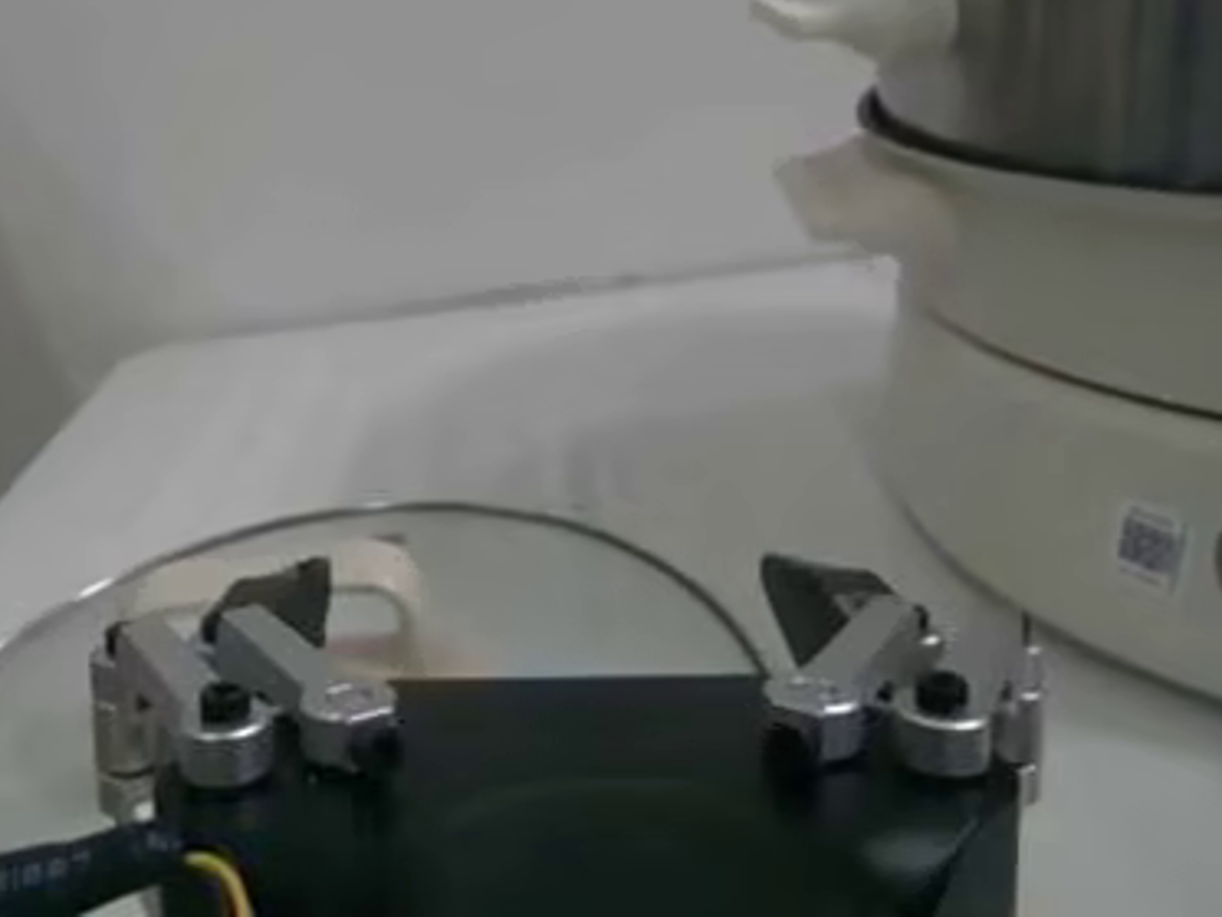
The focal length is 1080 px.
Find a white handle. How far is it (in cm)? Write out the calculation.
Location: (882, 8)
Endpoints: (753, 0), (953, 20)
Apparent size = sqrt((953 - 753)**2 + (20 - 0)**2) = 201 px
Actual size ~ 6.0 cm
Depth = focal length * actual size / apparent size = 1080 * 6.0 / 201 = 32.2 cm
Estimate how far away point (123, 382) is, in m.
0.638
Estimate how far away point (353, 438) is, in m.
0.523
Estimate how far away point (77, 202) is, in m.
0.668
